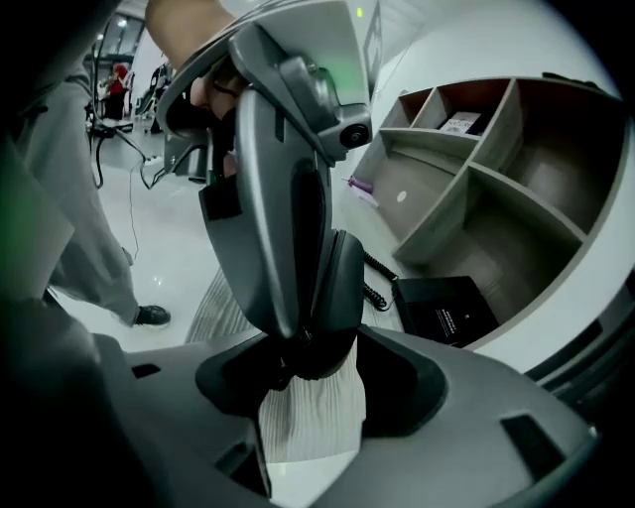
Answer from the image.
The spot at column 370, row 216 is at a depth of 52.6 centimeters.
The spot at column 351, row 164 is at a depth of 112.0 centimeters.
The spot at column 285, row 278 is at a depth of 6.6 centimeters.
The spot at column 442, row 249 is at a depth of 35.0 centimeters.
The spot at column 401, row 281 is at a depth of 23.2 centimeters.
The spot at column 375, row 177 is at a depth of 78.2 centimeters.
